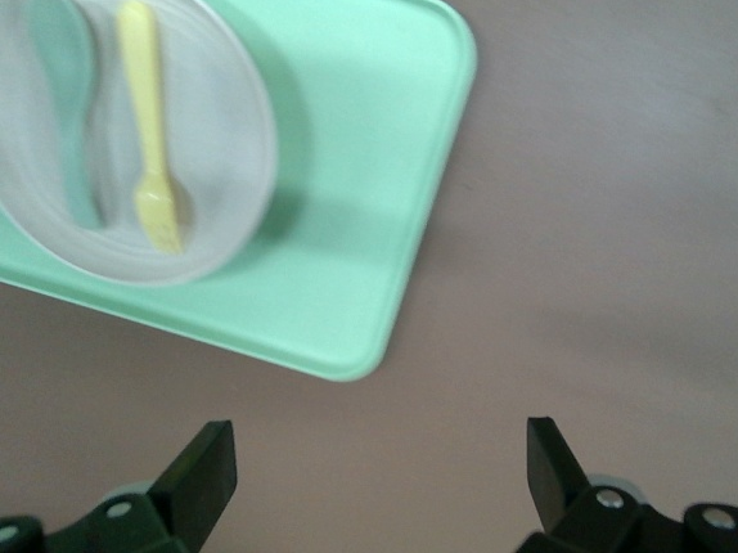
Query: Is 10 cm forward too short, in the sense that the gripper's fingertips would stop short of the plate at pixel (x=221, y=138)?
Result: yes
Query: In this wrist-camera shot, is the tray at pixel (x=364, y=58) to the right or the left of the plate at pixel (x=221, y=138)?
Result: right
